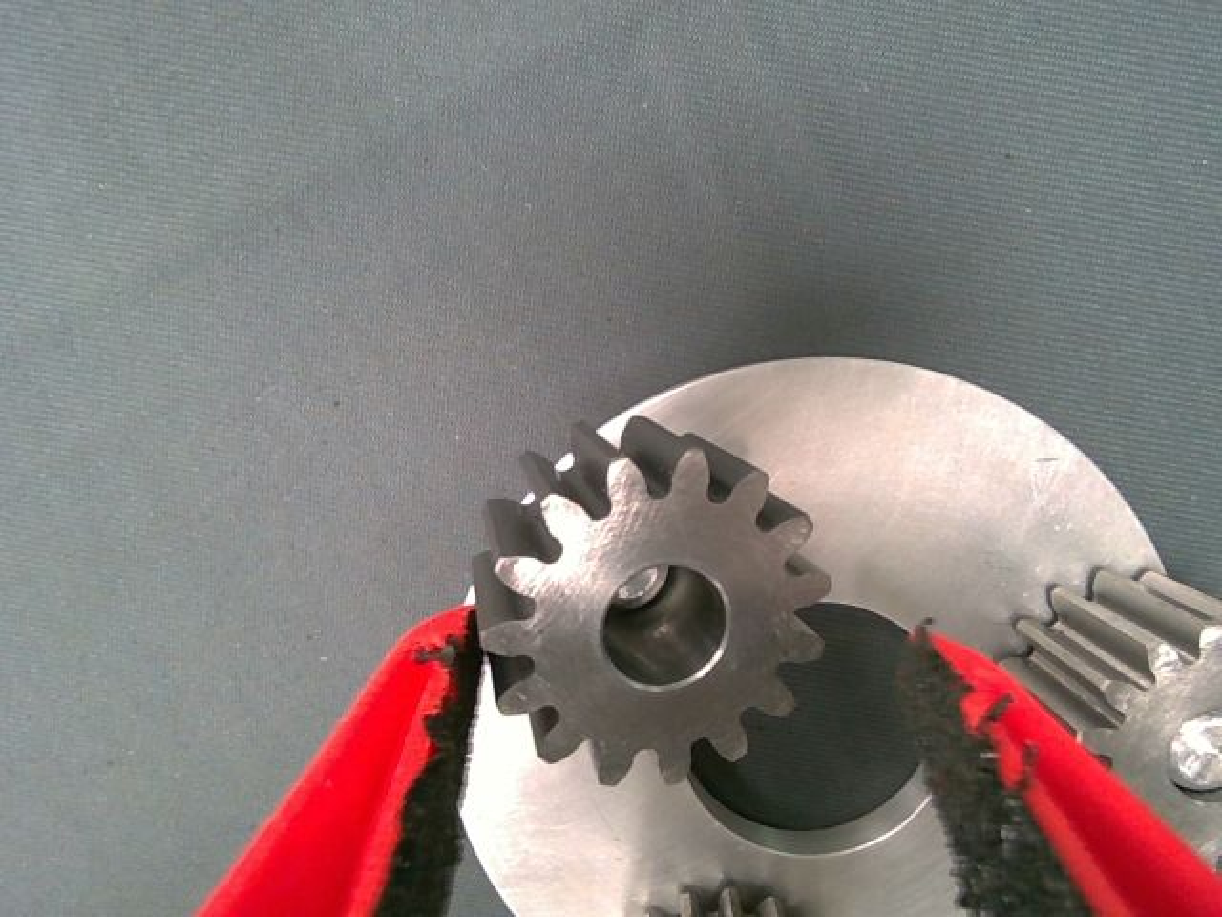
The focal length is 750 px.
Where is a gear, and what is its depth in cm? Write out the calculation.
Location: (669, 562)
Edge pixels: (491, 546), (780, 663)
Apparent size = √((780 - 491)² + (663 - 546)²) = 312 px
Real size ≈ 3.6 cm
Distance from the camera = focal length × real size / apparent size = 750 × 3.6 / 312 = 8.7 cm
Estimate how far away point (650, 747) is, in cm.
8.7
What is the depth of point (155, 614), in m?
0.147
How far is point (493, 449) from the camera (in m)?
0.142
